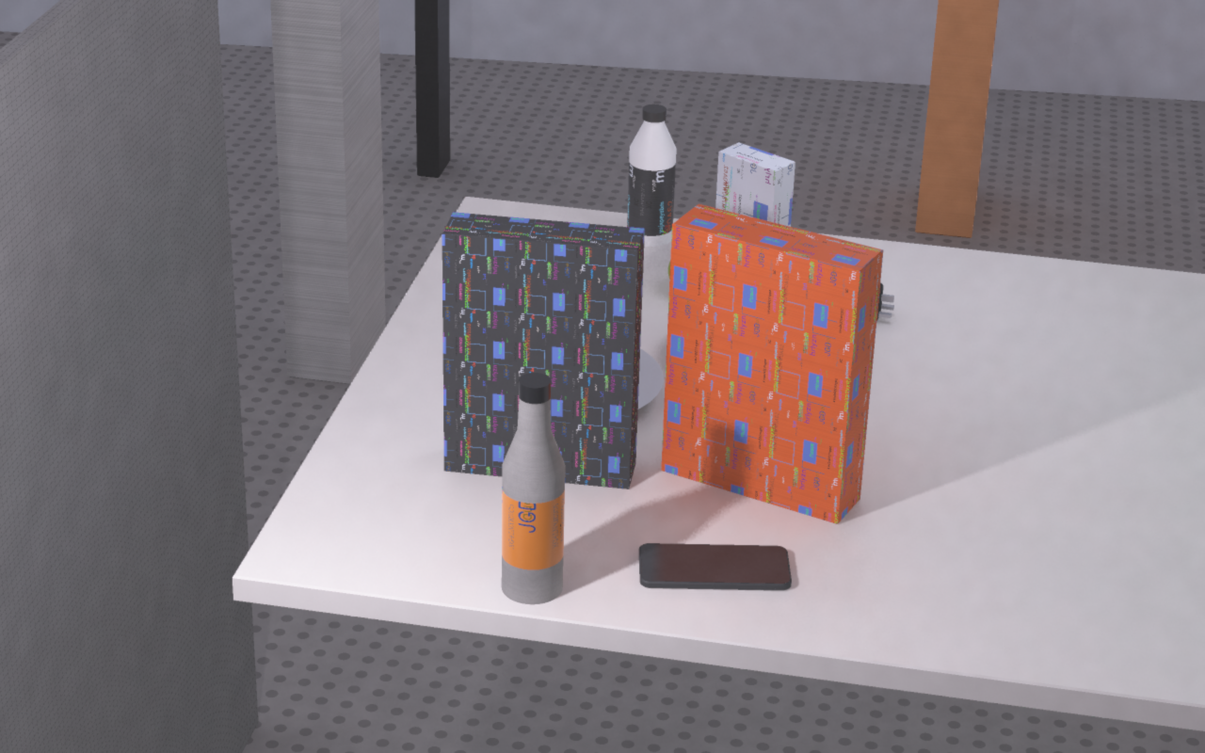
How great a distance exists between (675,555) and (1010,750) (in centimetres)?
144.0

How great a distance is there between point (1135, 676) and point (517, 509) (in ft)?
1.97

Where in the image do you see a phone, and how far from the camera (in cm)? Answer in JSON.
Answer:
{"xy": [714, 567], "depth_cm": 228.2}

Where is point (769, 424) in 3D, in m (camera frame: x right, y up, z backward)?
(0.171, -0.050, -2.363)

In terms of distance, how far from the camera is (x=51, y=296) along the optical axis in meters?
2.59

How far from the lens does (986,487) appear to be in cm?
244.6

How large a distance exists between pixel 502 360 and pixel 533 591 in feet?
0.89

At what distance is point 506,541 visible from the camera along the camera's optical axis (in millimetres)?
2211

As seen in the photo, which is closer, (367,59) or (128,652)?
(128,652)

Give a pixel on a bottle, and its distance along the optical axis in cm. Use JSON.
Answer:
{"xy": [652, 178], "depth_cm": 290.0}

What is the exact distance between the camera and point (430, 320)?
2751 mm

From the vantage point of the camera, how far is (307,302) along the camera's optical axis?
14.637 feet

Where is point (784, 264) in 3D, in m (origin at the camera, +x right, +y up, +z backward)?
(0.180, 0.110, -2.273)

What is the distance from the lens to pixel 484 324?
2.35 metres

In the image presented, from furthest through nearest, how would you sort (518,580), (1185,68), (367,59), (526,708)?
(1185,68)
(367,59)
(526,708)
(518,580)

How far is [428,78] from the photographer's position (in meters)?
5.31

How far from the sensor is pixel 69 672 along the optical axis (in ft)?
9.10

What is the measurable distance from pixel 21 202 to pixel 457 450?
544mm

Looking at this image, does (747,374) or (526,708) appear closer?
(747,374)
